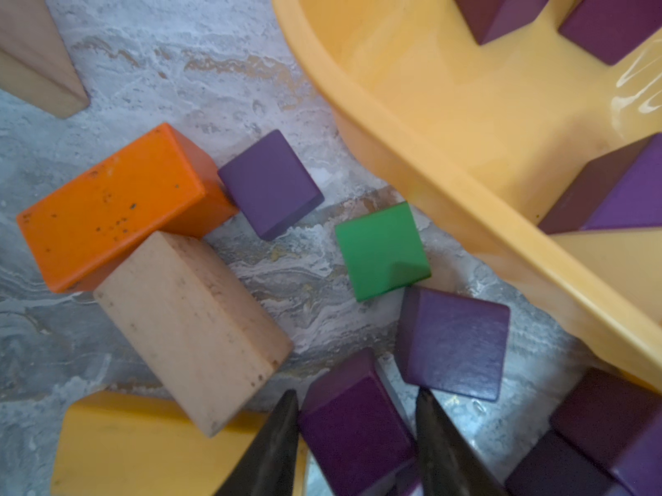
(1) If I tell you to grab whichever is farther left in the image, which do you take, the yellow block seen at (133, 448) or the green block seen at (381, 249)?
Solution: the yellow block
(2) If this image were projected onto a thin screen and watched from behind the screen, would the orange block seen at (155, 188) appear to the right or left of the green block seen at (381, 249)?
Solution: right
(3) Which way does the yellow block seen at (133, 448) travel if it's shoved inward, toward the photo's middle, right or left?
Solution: right
